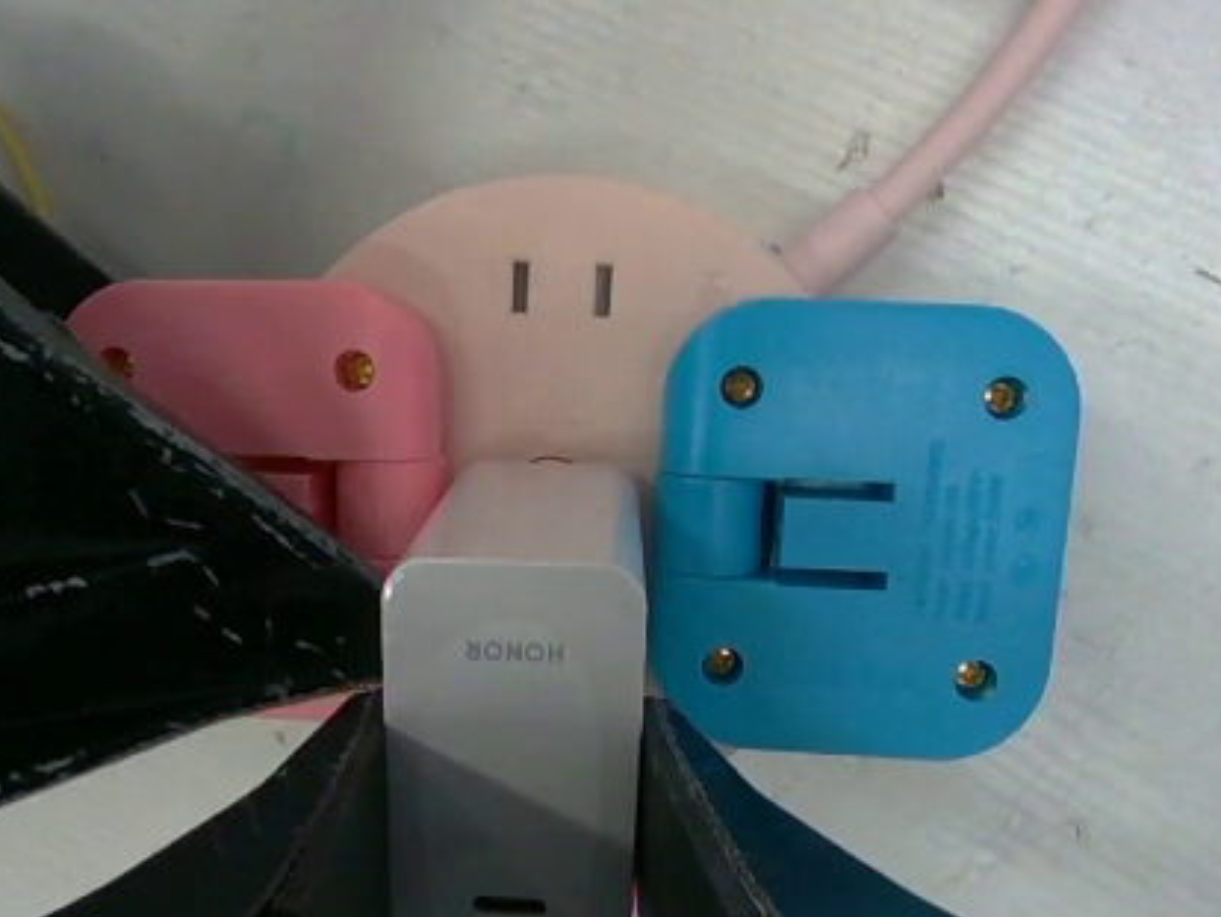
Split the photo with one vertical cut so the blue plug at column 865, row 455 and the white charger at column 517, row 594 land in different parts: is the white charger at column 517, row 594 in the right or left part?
left
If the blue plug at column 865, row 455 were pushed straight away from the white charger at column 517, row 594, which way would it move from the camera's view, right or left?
right
